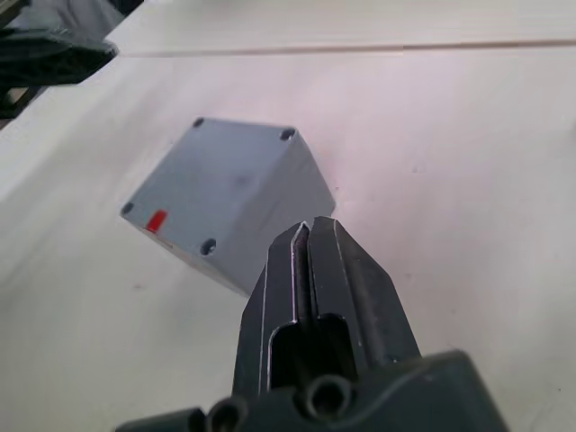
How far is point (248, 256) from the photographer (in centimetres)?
13.9

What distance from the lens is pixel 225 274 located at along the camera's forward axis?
137 millimetres

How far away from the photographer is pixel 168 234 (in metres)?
0.143

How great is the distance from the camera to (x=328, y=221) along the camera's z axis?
0.301 ft

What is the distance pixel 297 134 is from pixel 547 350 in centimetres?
12.6

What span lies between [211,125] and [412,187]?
0.350 ft

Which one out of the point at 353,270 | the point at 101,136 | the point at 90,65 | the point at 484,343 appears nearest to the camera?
the point at 353,270

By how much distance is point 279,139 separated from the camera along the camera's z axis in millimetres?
149

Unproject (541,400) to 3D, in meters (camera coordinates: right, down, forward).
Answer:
(0.087, 0.063, 0.119)

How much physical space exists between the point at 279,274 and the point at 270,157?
79 millimetres

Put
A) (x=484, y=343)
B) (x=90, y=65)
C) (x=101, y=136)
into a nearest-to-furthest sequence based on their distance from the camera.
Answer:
(x=484, y=343), (x=90, y=65), (x=101, y=136)

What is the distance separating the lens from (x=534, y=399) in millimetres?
120

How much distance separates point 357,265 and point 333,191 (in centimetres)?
12.4

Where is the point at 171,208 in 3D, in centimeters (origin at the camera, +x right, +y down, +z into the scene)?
(-4.9, -0.3, 14.7)

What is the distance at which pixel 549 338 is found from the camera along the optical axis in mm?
129

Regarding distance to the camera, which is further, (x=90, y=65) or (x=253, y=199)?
(x=90, y=65)

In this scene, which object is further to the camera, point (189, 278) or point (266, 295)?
point (189, 278)

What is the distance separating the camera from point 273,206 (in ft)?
0.469

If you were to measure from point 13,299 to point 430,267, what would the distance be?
26.7 cm

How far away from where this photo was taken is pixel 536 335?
0.429ft

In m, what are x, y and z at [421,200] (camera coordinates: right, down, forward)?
(0.067, -0.007, 0.177)

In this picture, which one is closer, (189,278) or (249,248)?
(249,248)

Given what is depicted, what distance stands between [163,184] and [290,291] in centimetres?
10.9
